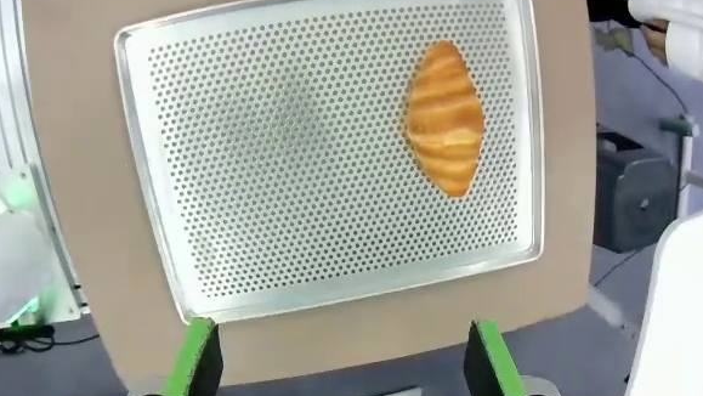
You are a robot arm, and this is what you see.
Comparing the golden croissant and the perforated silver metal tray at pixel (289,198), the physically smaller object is the golden croissant.
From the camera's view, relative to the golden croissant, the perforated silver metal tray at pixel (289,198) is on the left.
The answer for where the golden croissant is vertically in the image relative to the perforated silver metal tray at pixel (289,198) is up.
